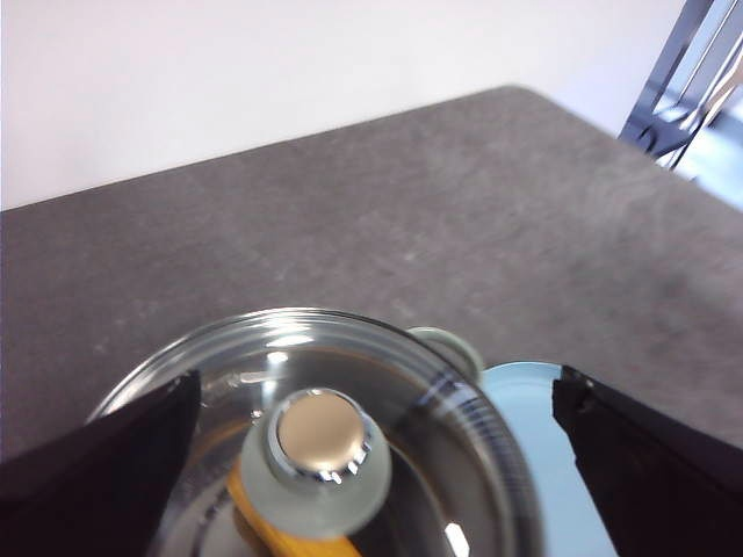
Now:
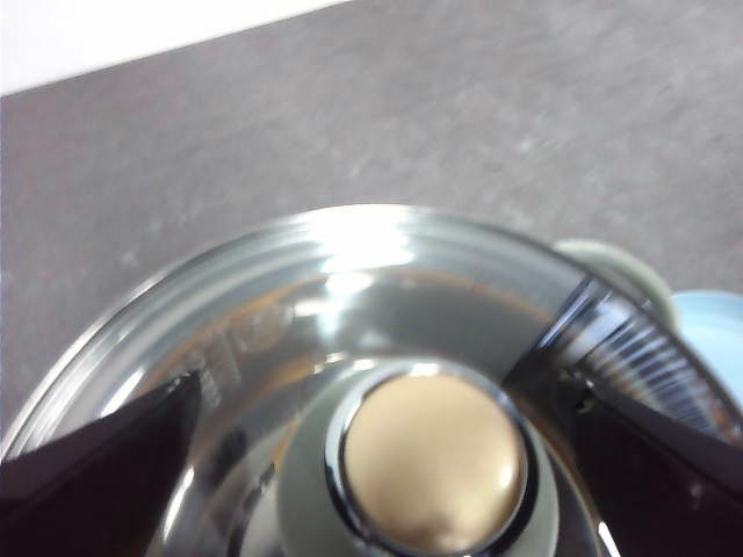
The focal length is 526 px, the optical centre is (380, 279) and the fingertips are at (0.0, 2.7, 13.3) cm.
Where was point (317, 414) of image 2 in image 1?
[261, 422]
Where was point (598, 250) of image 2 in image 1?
[441, 333]
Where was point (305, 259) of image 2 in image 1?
[250, 341]
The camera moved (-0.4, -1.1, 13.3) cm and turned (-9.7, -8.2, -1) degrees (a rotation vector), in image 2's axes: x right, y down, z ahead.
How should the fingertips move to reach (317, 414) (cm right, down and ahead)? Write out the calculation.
In image 1: (261, 422)
Lens distortion: small
With the camera's turn undone = (261, 422) rotated by (9.7, 8.2, 1) degrees = (339, 326)
Disparity in y = 326 - 414 = -88 px
Pixels from centre = 326 - 279 = 47 px
Depth = (focal length * move down - pixels from centre * move ahead) / disparity = (526 * (-1.1) - 47 * 13.3) / (-88) = (-578.6 - 625.1) / (-88) = -1203.7 / (-88) = 13.7 cm
Right of the camera = (x - centre x) * depth / focal length = (317 - 380) * 13.7 / 526 = -1.6 cm
Down from the camera = (y - centre y) * depth / focal length = (414 - 279) * 13.7 / 526 = 3.5 cm
Offset = (right, down, depth) - fingertips = (-1.6, 3.5, 13.7) - (0.0, 2.7, 13.3) = (-1.6, 0.8, 0.4) cm
Between the fingers? yes
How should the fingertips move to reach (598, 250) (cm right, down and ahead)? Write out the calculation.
In image 1: (441, 333)
Lens distortion: small
With the camera's turn undone = (441, 333) rotated by (9.7, 8.2, 1) degrees = (519, 246)
Disparity in x = 519 - 598 = -79 px
Pixels from centre = 519 - 380 = 139 px
Depth = (focal length * move right - pixels from centre * move ahead) / disparity = (526 * (-0.4) - 139 * 13.3) / (-79) = (-210.4 - 1848.7) / (-79) = -2059.1 / (-79) = 26.1 cm
Right of the camera = (x - centre x) * depth / focal length = (598 - 380) * 26.1 / 526 = 10.8 cm
Down from the camera = (y - centre y) * depth / focal length = (250 - 279) * 26.1 / 526 = -1.4 cm
Offset = (right, down, depth) - fingertips = (10.8, -1.4, 26.1) - (0.0, 2.7, 13.3) = (10.8, -4.1, 12.8) cm
Between the fingers? no
